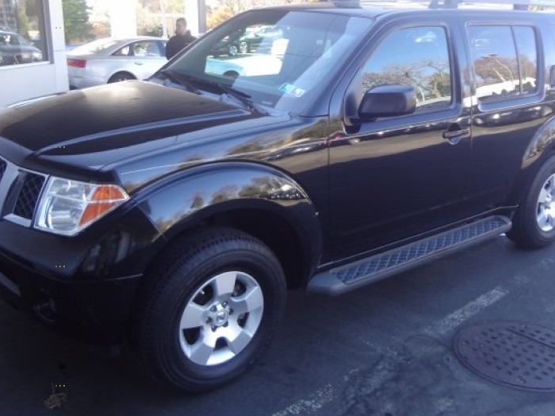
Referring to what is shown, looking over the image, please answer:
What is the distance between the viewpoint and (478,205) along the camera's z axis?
4.57 meters

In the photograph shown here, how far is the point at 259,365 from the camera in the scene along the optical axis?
3.60 m

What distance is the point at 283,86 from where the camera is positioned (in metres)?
3.63

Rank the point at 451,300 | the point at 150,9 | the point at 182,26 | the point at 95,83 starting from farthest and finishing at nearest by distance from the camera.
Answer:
the point at 150,9, the point at 95,83, the point at 182,26, the point at 451,300

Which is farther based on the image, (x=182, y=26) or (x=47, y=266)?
(x=182, y=26)

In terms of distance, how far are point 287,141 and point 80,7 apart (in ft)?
135

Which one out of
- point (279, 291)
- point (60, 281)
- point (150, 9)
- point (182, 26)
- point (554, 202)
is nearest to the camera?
point (60, 281)

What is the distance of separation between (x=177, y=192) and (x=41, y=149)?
71 cm

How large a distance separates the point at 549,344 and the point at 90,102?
314 centimetres

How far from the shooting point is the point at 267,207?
3.21 meters

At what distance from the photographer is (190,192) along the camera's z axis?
9.59 feet

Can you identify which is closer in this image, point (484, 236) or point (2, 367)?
point (2, 367)

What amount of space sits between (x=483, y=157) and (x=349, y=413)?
7.03 ft

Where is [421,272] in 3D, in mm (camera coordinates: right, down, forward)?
(1128, 503, 4871)

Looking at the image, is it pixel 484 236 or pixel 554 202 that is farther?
pixel 554 202

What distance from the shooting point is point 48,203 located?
112 inches

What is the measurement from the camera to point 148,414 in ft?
10.3

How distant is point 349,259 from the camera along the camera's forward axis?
3836 millimetres

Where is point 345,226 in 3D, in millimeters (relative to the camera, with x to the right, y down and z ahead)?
(400, 107, 3678)

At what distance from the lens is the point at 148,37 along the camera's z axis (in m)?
14.4

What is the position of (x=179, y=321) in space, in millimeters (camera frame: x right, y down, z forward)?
(-464, 539, 3026)

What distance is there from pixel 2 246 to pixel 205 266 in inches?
37.2

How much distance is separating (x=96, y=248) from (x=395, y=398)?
1.70 m
